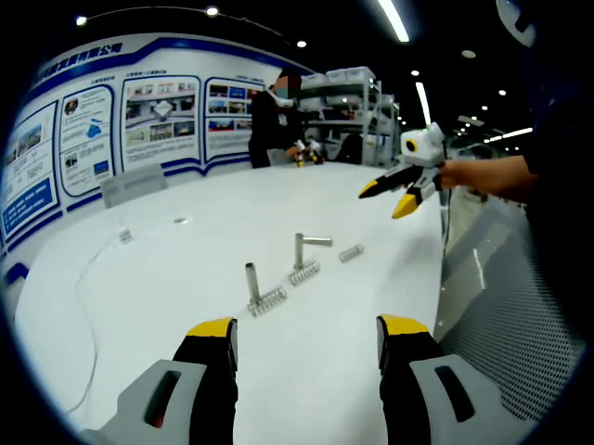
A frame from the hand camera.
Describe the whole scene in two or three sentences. A white table holds a few metal springs and short metal rods, with a black, grey and yellow gripper jaw at each side of the lower edge. At the right, an arm reaches in with another yellow-tipped gripper. Behind the table are a person in dark clothing, loaded shelves and a curved wall of blue and white information panels.
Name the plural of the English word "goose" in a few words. Geese
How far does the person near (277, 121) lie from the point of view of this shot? ~56.4 inches.
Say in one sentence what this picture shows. It shows a wide-angle view past gripper jaws of small metal parts lying on a table in an indoor exhibition-like space.
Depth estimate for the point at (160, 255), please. ~12.3 inches.
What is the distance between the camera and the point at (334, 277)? ~11.3 inches.
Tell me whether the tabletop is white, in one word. Yes
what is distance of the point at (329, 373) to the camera ~5.8 inches.
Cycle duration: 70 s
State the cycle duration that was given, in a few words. 70 s
